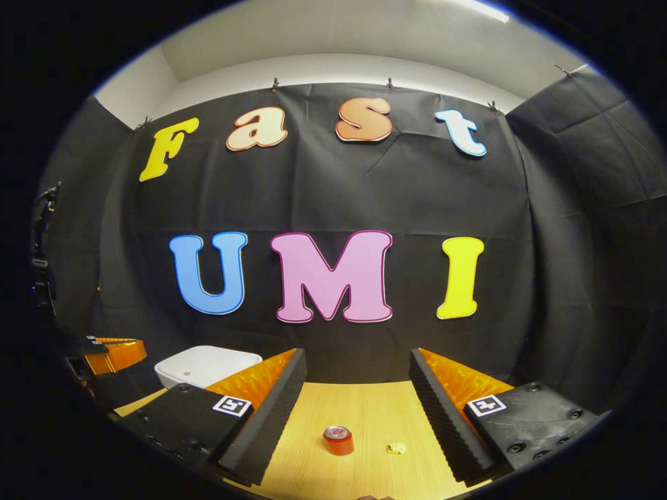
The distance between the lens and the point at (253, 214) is 62 cm.
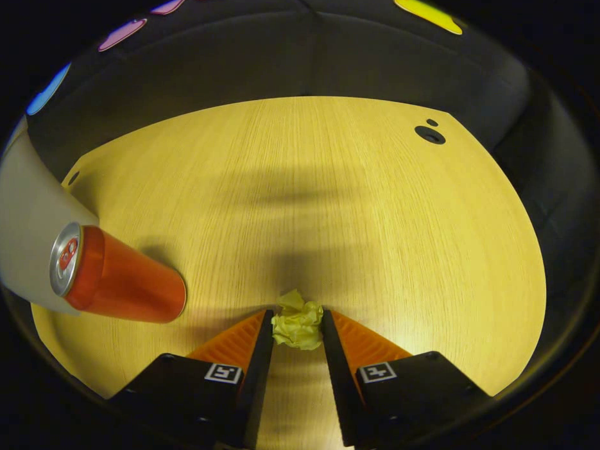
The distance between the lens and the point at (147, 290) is 10 cm.
